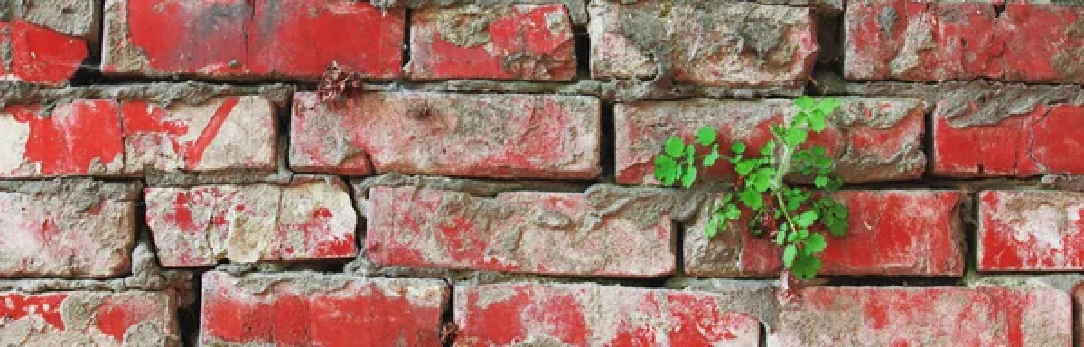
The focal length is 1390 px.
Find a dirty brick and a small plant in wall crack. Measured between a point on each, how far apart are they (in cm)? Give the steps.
Dirty brick: pixel (846, 134), depth ≈ 112.4 cm
Small plant in wall crack: pixel (770, 187), depth ≈ 108.8 cm
Difference in the image plane ≈ 7.9 cm
Depth difference = 112.4 - 108.8 = 3.6 cm
Total distance = sqrt(difference in the image plane^2 + depth difference^2) = sqrt(7.9^2 + 3.6^2) = 8.7 cm
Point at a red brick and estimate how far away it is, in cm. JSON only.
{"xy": [448, 136], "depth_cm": 112.2}
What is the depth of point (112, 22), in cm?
113.0
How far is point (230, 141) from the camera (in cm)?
112.5
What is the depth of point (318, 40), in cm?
113.2
